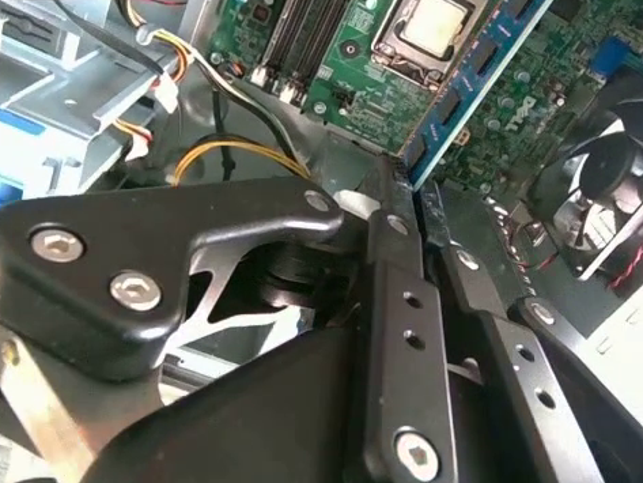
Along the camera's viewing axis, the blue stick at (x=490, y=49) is 153 millimeters out.
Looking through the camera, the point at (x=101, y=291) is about 75 millimeters away.
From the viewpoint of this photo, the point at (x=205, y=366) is 277 millimeters away.
